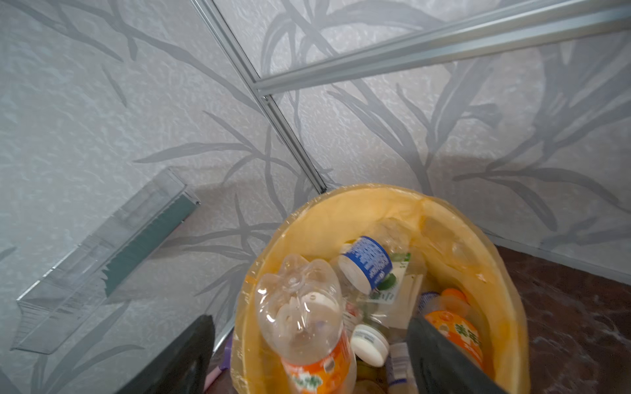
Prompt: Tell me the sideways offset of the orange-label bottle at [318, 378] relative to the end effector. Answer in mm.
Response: 10 mm to the right.

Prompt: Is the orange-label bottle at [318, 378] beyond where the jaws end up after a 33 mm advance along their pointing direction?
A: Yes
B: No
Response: A

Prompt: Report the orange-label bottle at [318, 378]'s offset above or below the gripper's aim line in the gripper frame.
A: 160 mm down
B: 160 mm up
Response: A

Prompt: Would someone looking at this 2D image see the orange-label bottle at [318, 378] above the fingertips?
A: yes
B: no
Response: B

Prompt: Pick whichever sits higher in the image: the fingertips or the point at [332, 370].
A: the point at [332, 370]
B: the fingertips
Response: B

